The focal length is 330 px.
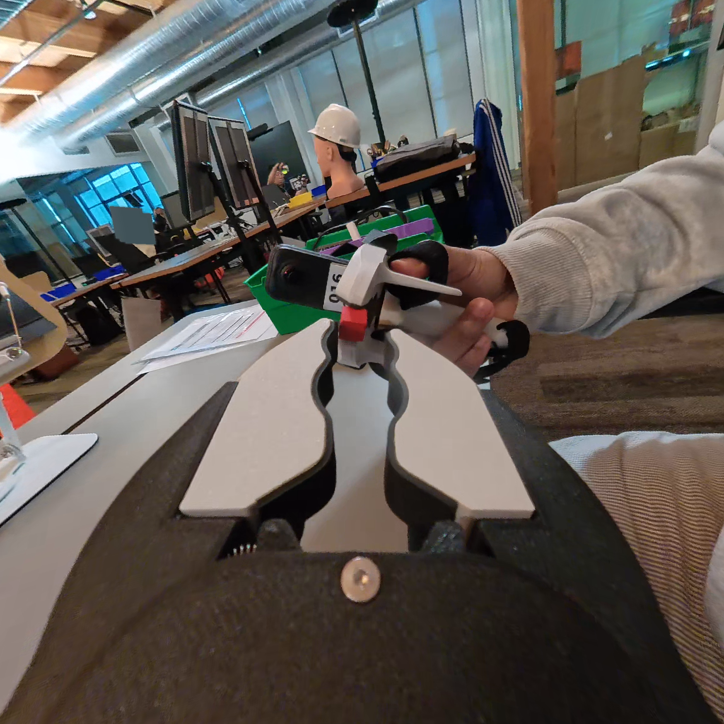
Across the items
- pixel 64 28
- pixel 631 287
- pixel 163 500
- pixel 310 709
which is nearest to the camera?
pixel 310 709

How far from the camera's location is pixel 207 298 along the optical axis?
459.6cm

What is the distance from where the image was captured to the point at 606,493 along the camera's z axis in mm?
259

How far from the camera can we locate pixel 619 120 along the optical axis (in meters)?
3.23

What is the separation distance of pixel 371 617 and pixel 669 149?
16.088ft

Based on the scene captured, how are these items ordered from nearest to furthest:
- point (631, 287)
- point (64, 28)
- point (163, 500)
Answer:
1. point (163, 500)
2. point (631, 287)
3. point (64, 28)

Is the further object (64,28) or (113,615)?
(64,28)

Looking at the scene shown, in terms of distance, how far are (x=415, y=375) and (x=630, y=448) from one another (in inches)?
12.03

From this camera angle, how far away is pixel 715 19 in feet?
7.55

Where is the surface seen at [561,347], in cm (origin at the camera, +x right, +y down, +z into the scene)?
(86.7, -6.8, 143.1)

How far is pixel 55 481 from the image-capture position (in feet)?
1.30

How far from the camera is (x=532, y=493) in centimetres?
6.6

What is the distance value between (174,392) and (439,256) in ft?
1.50

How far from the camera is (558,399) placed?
119.0 cm

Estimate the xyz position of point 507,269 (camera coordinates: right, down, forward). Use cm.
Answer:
(11.4, -7.3, 25.7)

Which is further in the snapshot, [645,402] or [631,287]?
[645,402]

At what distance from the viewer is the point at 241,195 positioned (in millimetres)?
1370

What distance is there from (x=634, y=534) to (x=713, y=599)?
8.1cm

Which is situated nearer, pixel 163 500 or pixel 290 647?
pixel 290 647

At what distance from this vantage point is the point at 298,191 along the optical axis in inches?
186.66

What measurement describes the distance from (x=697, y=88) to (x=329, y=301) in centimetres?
515.7

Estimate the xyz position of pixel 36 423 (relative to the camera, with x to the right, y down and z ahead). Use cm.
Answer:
(-54.0, 10.0, 56.8)
